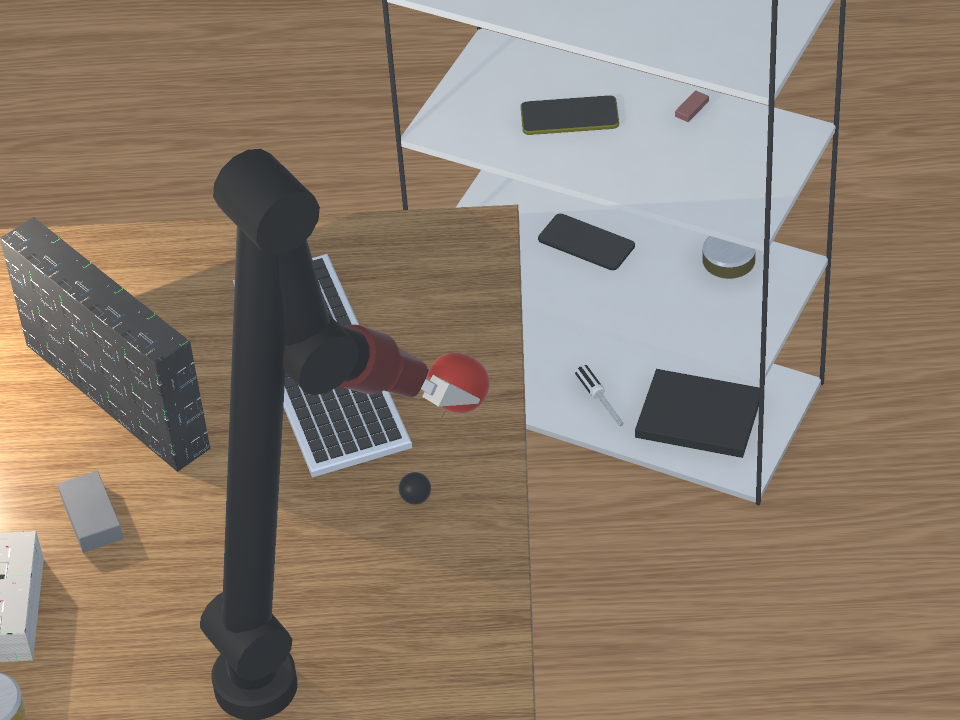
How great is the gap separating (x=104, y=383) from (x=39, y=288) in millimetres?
143

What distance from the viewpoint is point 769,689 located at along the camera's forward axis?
165.82 inches

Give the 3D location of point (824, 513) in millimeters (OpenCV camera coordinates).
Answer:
(559, 249, 4445)

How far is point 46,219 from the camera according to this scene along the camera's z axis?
501.8cm

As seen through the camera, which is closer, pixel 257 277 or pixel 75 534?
pixel 257 277

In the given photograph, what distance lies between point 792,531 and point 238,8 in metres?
1.694

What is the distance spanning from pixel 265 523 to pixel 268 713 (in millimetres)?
291

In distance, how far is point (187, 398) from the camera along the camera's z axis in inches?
130.80

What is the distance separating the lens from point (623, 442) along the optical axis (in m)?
4.556

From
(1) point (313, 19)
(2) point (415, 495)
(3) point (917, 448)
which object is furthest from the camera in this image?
(1) point (313, 19)

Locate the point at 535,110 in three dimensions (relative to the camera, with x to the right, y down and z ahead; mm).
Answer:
(86, -388, 4257)

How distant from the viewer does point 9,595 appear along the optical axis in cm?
319.8

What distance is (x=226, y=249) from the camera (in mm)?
3653

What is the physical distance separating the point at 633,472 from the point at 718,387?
216mm

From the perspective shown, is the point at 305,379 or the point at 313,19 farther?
the point at 313,19

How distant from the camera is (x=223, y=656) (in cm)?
306.8

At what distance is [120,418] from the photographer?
11.267 feet
